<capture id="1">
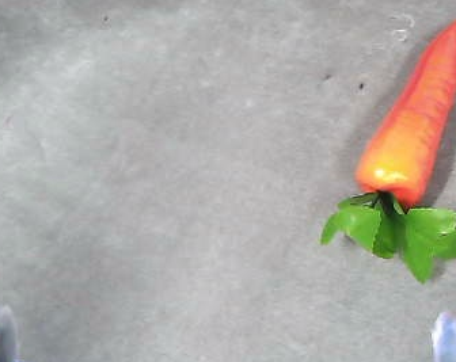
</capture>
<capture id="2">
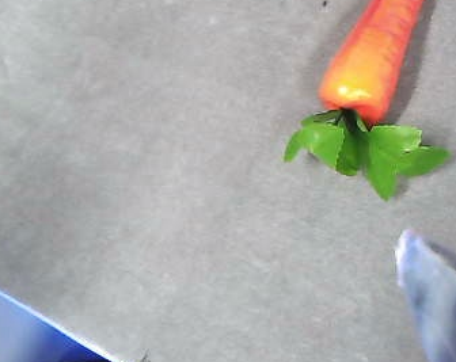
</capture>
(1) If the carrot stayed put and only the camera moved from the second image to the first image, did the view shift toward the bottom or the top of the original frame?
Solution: the top
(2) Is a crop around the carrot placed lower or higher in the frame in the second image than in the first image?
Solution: higher
